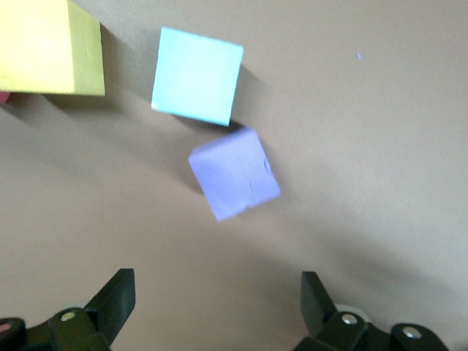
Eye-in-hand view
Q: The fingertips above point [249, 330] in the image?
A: yes
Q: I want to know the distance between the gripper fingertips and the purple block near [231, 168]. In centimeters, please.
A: ~9.8 centimeters
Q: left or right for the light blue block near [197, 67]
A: left
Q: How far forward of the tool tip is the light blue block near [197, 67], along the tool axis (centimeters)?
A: ~6.0 centimeters
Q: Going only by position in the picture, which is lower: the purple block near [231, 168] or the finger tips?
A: the finger tips
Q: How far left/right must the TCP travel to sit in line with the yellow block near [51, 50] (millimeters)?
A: 122 millimeters left
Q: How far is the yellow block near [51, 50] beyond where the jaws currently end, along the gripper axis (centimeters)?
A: ~5.0 centimeters
